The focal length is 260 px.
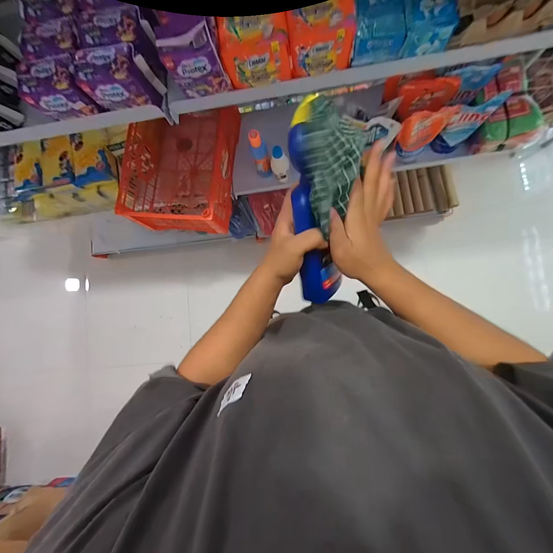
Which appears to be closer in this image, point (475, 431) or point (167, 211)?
point (475, 431)

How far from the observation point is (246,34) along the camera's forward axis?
38.5cm

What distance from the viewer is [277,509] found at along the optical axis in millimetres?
144

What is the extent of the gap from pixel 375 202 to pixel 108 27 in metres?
0.506

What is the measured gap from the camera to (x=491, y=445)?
0.494 ft

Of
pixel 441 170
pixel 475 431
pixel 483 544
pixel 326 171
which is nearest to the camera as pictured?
pixel 483 544

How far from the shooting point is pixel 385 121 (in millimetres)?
649

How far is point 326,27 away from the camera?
37.5cm

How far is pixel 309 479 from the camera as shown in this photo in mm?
159

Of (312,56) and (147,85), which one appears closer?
(312,56)

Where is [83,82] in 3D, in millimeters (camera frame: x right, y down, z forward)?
(-315, -318, 426)

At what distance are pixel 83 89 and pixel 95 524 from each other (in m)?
0.576

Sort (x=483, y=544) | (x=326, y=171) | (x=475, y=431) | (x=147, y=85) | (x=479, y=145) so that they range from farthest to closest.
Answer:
(x=479, y=145) > (x=147, y=85) > (x=326, y=171) > (x=475, y=431) > (x=483, y=544)

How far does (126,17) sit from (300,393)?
1.964 ft

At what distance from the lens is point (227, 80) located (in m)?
0.435

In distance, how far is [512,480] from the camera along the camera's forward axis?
0.446 ft

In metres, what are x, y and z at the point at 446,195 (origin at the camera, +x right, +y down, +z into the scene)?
(0.731, -0.350, 1.125)

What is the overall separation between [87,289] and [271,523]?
1934 millimetres

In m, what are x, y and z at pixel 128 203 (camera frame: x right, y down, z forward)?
(-0.427, -0.210, 0.753)

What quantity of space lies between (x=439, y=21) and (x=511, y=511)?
1.822 feet

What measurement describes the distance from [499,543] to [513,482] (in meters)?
0.030

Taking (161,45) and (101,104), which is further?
(101,104)

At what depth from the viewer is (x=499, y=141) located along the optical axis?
27.95 inches
